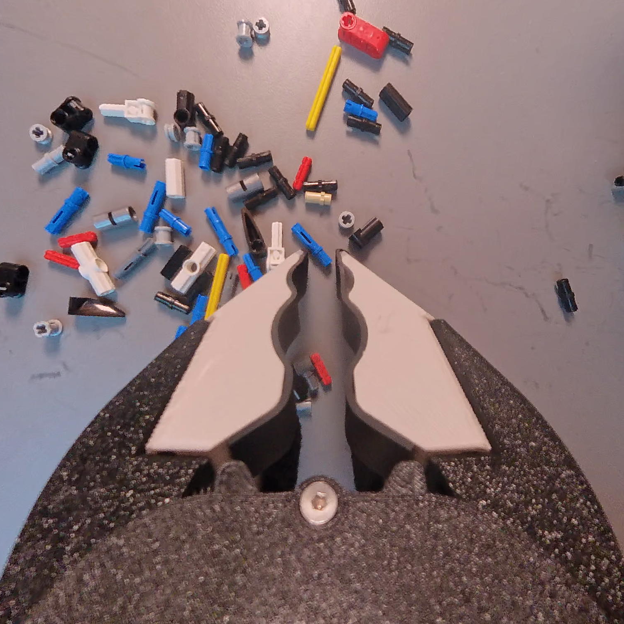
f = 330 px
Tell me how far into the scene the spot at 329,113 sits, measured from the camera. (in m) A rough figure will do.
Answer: 0.15
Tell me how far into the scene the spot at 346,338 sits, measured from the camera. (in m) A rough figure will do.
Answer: 0.16
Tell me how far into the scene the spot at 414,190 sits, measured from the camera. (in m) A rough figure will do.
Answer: 0.15
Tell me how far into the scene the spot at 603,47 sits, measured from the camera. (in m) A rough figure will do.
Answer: 0.15
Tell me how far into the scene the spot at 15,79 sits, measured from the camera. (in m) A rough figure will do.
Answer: 0.15
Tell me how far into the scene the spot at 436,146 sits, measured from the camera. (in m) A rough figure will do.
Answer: 0.15
